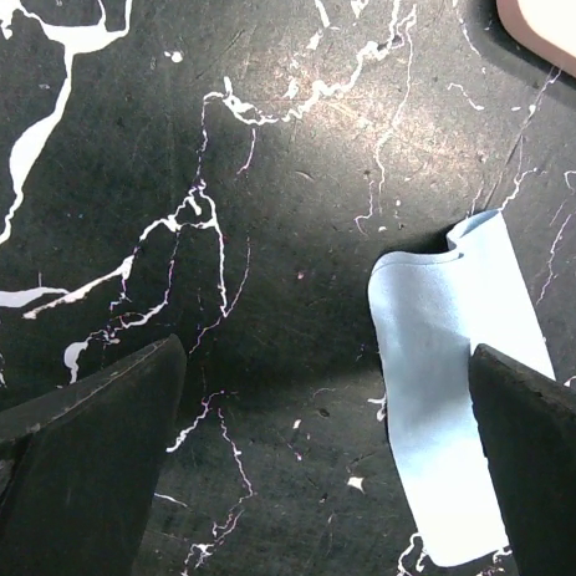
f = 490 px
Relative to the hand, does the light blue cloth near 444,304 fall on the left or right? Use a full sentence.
From the hand's current position, the light blue cloth near 444,304 is to the right.

